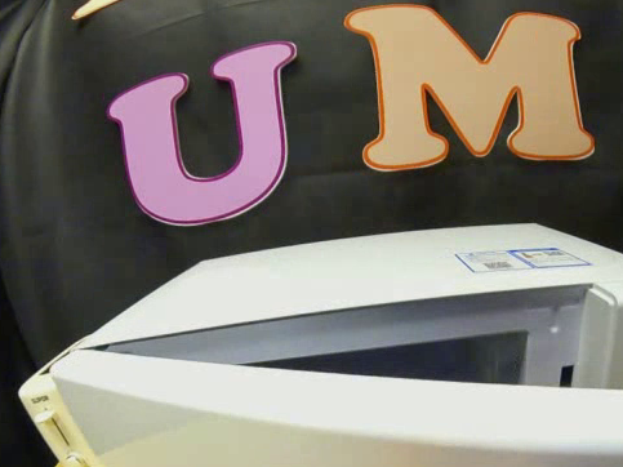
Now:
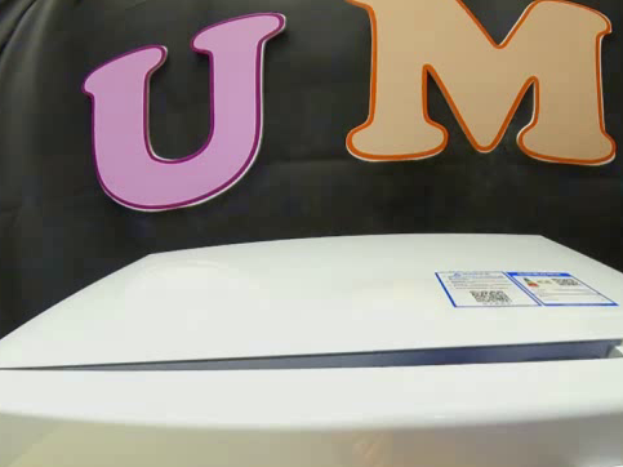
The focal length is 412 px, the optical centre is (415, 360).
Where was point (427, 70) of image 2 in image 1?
[425, 88]
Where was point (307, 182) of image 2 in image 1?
[330, 192]
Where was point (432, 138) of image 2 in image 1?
[435, 148]
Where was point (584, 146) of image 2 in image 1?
[567, 143]
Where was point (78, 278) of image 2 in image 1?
[121, 289]
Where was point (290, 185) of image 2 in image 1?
[316, 196]
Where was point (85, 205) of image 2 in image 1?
[119, 224]
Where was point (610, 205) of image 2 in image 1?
[596, 194]
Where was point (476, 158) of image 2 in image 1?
[474, 162]
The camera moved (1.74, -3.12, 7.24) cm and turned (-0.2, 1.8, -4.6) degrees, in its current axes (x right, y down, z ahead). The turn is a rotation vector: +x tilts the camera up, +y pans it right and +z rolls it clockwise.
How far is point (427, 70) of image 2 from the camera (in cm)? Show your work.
Match in image 1: (425, 88)
Lens distortion: too large to triangulate
Depth ≈ 35.9 cm
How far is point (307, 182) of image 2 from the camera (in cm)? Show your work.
Match in image 1: (330, 192)
Lens distortion: too large to triangulate
Depth ≈ 42.5 cm
